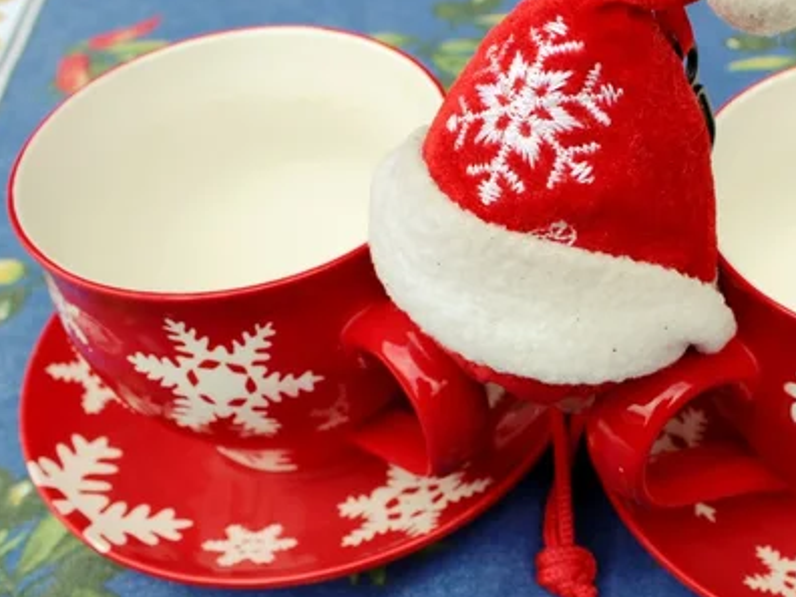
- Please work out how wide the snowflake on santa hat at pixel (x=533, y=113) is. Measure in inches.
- 1.6 inches.
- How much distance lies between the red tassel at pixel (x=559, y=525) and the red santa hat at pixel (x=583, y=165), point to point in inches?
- 5.5 inches.
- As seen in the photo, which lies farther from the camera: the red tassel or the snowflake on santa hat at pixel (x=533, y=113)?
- The red tassel.
